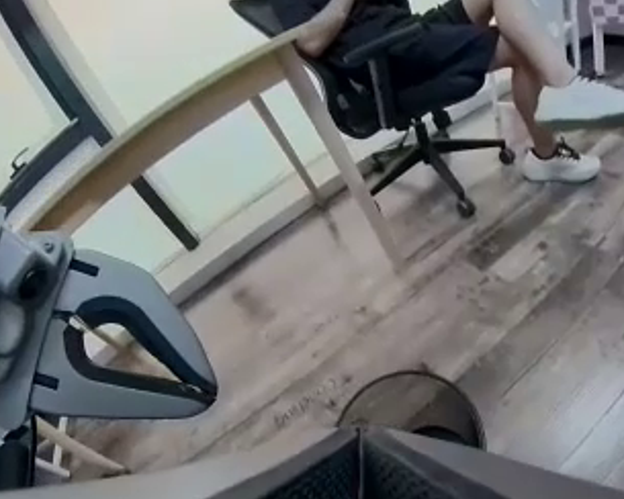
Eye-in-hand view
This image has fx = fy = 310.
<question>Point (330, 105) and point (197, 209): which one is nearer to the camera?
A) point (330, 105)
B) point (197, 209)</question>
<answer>A)</answer>
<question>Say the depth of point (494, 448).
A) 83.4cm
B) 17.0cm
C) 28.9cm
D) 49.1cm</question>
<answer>D)</answer>
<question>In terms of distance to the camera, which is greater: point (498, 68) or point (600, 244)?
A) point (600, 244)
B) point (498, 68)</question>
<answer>B)</answer>
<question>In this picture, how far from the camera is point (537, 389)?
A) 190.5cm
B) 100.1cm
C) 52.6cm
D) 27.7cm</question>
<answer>C)</answer>
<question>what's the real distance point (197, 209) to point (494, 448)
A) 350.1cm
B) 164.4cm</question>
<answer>B)</answer>
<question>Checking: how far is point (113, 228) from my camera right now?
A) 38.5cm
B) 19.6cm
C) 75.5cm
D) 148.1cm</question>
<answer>D)</answer>
